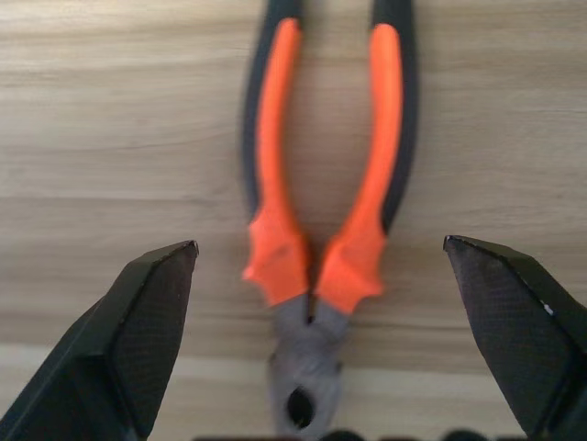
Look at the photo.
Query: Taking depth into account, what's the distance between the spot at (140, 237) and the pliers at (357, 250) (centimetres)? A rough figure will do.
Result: ~8 centimetres
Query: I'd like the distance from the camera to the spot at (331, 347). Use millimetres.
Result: ~119 millimetres
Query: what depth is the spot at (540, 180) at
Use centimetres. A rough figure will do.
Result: ~12 centimetres
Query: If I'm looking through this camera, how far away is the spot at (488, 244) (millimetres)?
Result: ~92 millimetres
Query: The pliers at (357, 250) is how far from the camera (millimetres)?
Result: ~113 millimetres
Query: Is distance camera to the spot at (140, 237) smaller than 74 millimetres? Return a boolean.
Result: False
